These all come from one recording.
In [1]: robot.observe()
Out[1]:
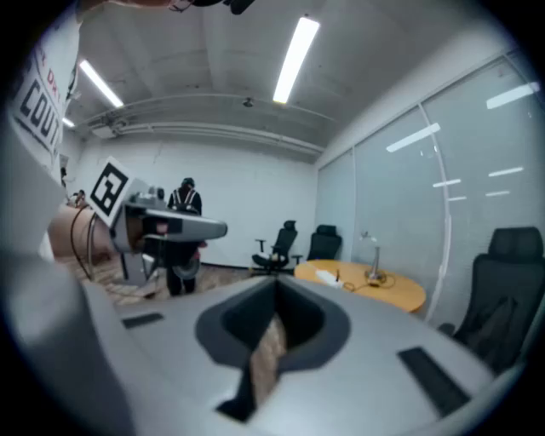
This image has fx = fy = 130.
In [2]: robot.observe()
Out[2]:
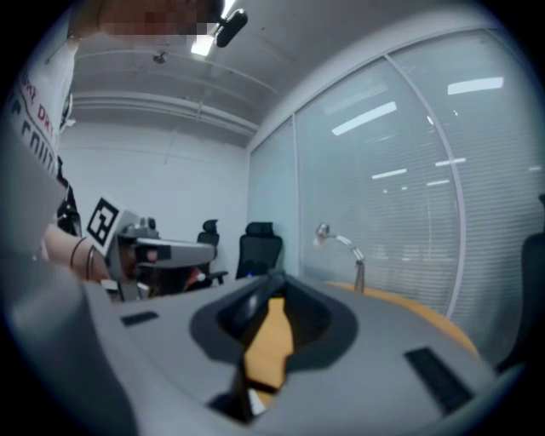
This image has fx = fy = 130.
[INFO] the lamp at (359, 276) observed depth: 1.2 ft
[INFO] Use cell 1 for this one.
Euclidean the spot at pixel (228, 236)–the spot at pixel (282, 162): 6.7 ft
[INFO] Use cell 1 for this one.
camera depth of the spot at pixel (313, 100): 6.6 ft
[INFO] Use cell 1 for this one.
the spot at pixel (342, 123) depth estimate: 6.1 ft
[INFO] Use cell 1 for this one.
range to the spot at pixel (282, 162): 9.3 ft
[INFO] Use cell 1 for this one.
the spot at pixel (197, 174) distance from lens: 8.1 ft
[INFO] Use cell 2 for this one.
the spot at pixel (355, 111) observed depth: 2.3 ft
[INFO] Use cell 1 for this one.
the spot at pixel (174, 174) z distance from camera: 7.7 ft
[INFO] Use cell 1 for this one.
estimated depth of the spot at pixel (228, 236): 8.3 ft
